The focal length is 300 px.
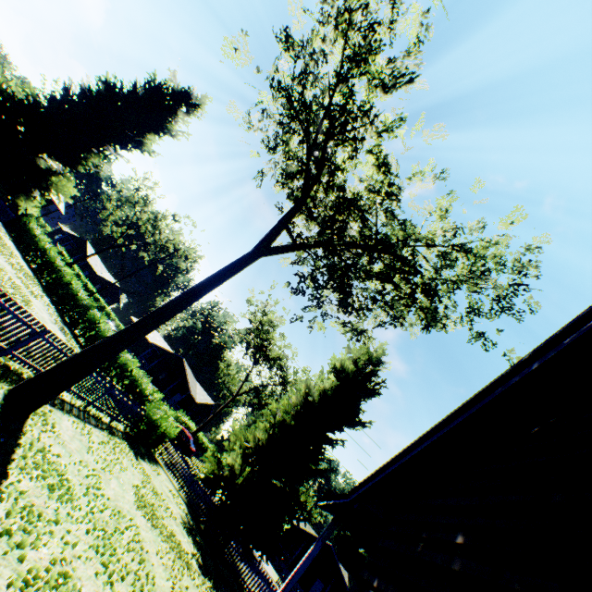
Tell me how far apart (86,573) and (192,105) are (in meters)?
33.2

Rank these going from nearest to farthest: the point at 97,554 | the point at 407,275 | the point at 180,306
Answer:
the point at 97,554 → the point at 180,306 → the point at 407,275

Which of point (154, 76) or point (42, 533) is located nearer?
point (42, 533)

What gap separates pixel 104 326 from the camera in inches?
883

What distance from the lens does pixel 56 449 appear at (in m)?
7.92

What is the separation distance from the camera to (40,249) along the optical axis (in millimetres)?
26156

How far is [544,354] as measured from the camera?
9.98 feet

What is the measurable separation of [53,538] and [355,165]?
16.4 meters

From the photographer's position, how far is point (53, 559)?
509cm

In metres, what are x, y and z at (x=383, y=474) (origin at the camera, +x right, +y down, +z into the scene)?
(1.47, 3.01, 4.98)

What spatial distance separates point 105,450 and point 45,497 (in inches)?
216

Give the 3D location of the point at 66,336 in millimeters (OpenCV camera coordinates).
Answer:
(-14403, 2521, 18547)

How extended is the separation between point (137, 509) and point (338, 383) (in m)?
12.4

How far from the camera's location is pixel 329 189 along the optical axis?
634 inches

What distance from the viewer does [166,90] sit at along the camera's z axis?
25.4 m

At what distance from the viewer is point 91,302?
24219 mm

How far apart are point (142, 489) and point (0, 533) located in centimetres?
867

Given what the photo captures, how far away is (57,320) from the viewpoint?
19125mm

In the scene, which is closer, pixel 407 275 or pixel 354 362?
pixel 407 275

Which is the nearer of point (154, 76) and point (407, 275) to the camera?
point (407, 275)

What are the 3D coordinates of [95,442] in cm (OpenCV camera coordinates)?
(-731, 535, 1080)

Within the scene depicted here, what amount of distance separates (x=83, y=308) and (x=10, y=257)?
19.2 feet

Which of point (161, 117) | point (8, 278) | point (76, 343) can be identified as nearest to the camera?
point (8, 278)
